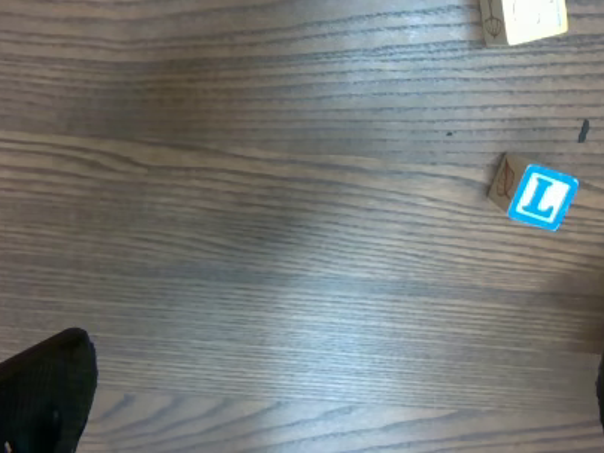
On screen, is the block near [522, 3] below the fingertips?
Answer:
no
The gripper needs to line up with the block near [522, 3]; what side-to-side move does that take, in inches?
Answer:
3 in right
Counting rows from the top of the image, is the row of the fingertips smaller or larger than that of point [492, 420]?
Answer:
smaller
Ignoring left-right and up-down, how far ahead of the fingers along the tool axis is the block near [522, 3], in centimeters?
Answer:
17 cm
